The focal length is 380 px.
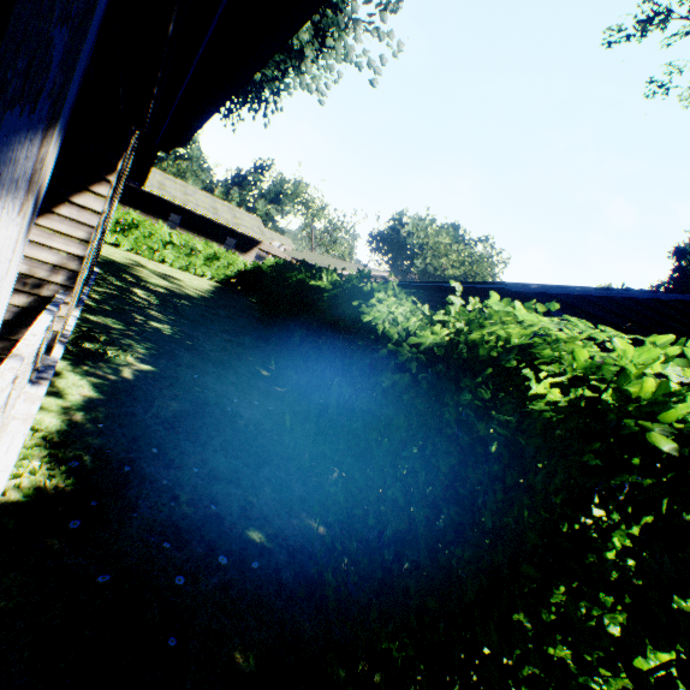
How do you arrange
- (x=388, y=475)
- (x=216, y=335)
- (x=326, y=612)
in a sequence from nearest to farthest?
(x=388, y=475)
(x=326, y=612)
(x=216, y=335)

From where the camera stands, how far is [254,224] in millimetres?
38899

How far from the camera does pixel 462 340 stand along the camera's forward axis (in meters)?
2.93

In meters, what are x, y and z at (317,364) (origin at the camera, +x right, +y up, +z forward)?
(-0.40, -0.29, 5.82)

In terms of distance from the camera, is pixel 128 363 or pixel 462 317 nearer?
pixel 462 317

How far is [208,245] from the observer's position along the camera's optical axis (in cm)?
2640

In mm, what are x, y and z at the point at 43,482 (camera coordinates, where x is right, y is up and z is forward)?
(-2811, -1279, 3747)

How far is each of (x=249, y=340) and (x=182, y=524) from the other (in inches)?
379

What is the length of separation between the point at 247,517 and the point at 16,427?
2.51m

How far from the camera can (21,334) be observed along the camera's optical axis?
5603mm

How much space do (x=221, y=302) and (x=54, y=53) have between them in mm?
18686

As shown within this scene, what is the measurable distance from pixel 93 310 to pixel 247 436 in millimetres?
6165

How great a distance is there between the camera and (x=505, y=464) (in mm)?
2650

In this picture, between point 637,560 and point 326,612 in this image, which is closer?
point 637,560

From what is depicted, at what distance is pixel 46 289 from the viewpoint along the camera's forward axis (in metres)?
5.57

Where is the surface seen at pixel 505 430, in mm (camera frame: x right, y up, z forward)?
(901, -479, 2145)

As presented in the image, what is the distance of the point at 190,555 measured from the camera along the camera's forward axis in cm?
357

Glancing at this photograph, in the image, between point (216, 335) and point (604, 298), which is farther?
point (216, 335)

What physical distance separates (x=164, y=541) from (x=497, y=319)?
11.4 feet

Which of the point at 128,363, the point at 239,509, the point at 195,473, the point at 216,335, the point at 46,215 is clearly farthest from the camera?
the point at 216,335

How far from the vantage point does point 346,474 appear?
4179 millimetres

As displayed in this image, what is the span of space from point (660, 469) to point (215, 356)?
31.2 ft

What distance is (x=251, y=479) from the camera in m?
5.15
